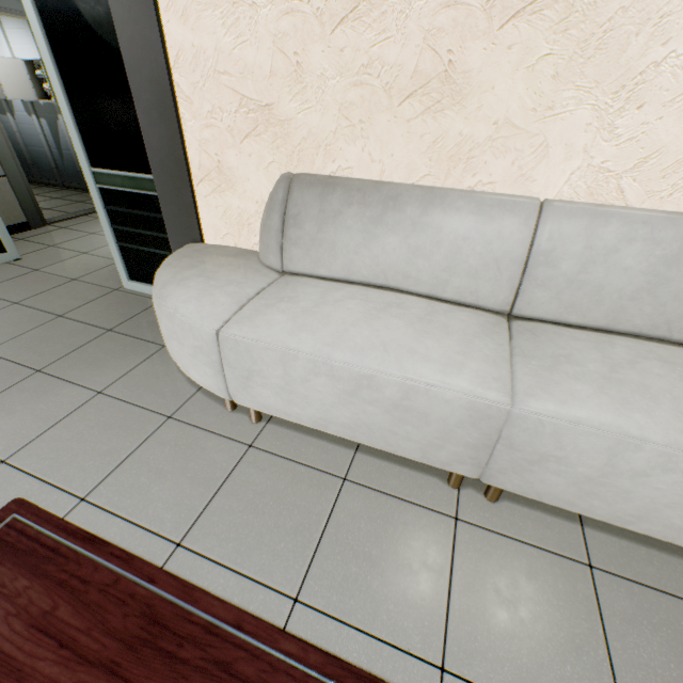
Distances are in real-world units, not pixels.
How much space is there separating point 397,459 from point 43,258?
4063mm

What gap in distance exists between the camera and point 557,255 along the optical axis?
1457 millimetres

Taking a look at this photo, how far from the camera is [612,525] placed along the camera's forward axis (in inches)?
56.7

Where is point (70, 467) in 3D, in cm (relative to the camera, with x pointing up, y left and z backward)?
(-58, 124, -157)

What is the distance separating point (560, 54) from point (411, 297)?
109cm

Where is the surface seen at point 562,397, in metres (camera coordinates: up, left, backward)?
(-0.19, -0.77, -1.18)

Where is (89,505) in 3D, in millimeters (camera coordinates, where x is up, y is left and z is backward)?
(-686, 1057, -1430)

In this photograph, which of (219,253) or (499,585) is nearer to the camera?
(499,585)

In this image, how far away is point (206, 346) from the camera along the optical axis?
1.57 meters

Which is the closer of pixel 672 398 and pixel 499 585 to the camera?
pixel 672 398

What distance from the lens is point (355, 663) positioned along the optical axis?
41.6 inches

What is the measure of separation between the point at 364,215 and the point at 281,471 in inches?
50.9

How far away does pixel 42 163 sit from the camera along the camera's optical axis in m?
6.02

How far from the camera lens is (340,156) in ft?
5.86

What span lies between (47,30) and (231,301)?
2.14 meters

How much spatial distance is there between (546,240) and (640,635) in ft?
4.77

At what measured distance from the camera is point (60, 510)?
141 cm

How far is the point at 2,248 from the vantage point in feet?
10.9

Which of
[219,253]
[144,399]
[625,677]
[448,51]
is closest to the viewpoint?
[625,677]

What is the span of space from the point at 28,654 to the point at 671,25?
249 cm

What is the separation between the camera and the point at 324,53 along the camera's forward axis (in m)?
1.58

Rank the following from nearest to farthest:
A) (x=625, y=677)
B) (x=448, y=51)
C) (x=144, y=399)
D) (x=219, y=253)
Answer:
(x=625, y=677) → (x=448, y=51) → (x=144, y=399) → (x=219, y=253)

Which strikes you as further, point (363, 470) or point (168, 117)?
point (168, 117)
